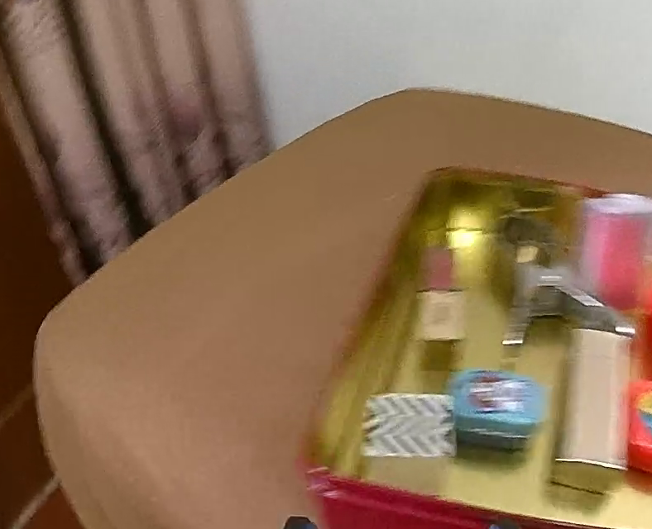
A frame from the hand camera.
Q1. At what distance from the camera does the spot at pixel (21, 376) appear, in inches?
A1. Roughly 33.2 inches.

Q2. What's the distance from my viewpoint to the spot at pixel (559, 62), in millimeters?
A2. Approximately 577 millimeters.

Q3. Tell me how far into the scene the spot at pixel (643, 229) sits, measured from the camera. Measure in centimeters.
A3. It's roughly 23.8 centimeters from the lens.

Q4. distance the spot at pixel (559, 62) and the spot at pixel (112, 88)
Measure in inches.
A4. approx 25.0 inches

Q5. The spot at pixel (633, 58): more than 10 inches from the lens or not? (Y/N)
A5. Y

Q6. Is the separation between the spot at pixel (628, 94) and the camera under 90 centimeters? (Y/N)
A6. Y

